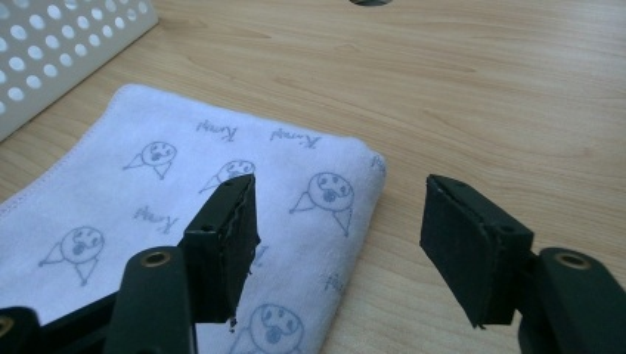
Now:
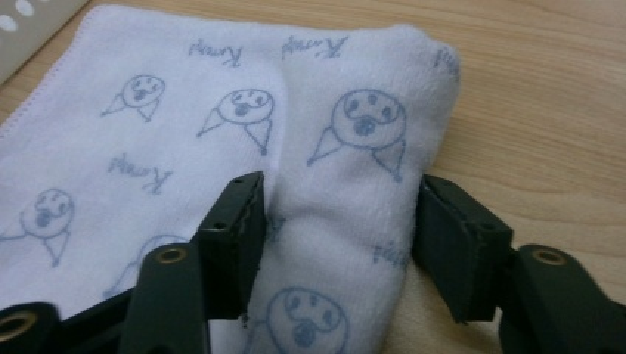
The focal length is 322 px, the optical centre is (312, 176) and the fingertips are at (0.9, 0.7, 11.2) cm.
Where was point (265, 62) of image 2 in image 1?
[254, 141]
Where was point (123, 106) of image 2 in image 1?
[141, 164]
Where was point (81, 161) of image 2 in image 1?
[109, 205]
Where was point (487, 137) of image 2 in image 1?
[403, 209]
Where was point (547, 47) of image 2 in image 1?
[445, 150]
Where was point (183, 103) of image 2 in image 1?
[190, 167]
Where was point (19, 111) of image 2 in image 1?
[60, 162]
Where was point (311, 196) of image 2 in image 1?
[291, 236]
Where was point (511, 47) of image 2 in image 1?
[424, 147]
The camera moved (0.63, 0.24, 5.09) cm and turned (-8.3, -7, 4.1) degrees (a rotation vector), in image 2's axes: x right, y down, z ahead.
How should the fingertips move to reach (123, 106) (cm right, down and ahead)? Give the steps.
Match in image 1: (141, 164)
Lens distortion: small
With the camera's turn undone = (141, 164) rotated by (8.3, 7, -4.1) degrees = (185, 129)
Parallax in x = 185 − 123 = 62 px
Pixels from centre = 185 − 312 = -127 px
Depth = (focal length × move right − pixels from centre × move ahead) / parallax = (322 × 0.63 − (-127) × 5.09) / 62 = (202.86 − (-646.43)) / 62 = 849.29 / 62 = 13.7 cm
Right of the camera = (x − centre x) × depth / focal length = (123 − 312) × 13.7 / 322 = -8.0 cm
Down from the camera = (y − centre y) × depth / focal length = (106 − 176) × 13.7 / 322 = -3.0 cm
Offset = (right, down, depth) − fingertips = (-8.0, -3.0, 13.7) − (0.9, 0.7, 11.2) = (-8.9, -3.7, 2.5) cm
Would the fingertips close on that exact spot? no
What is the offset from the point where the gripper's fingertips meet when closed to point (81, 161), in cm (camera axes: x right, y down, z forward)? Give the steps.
Match in image 1: (109, 205)
Lens distortion: small
With the camera's turn undone = (109, 205) rotated by (8.3, 7, -4.1) degrees = (162, 170)
Parallax in x = 162 − 81 = 81 px
Pixels from centre = 162 − 312 = -150 px
Depth = (focal length × move right − pixels from centre × move ahead) / parallax = (322 × 0.63 − (-150) × 5.09) / 81 = (202.86 − (-763.5)) / 81 = 966.36 / 81 = 11.9 cm
Right of the camera = (x − centre x) × depth / focal length = (81 − 312) × 11.9 / 322 = -8.5 cm
Down from the camera = (y − centre y) × depth / focal length = (161 − 176) × 11.9 / 322 = -0.6 cm
Offset = (right, down, depth) − fingertips = (-8.5, -0.6, 11.9) − (0.9, 0.7, 11.2) = (-9.4, -1.3, 0.7) cm
Would the fingertips close on that exact spot? no
